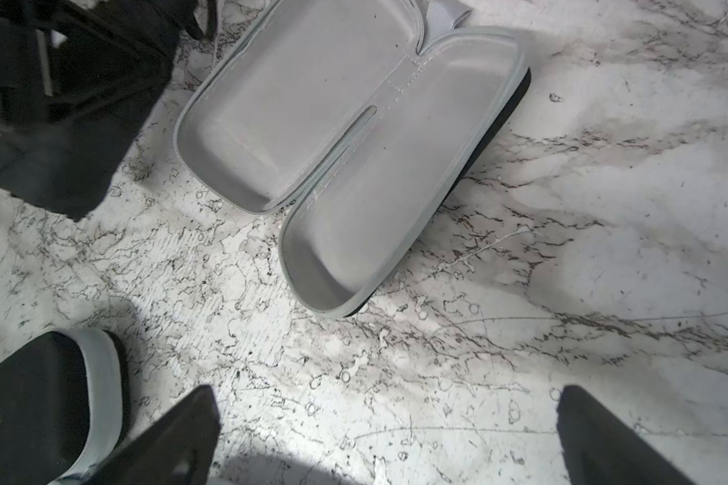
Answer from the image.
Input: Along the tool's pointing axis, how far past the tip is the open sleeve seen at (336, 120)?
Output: 18.2cm
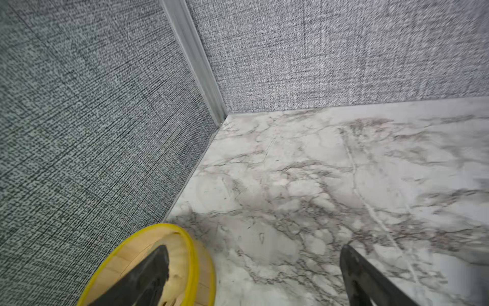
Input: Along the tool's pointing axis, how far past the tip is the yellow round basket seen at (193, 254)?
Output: 7.4cm
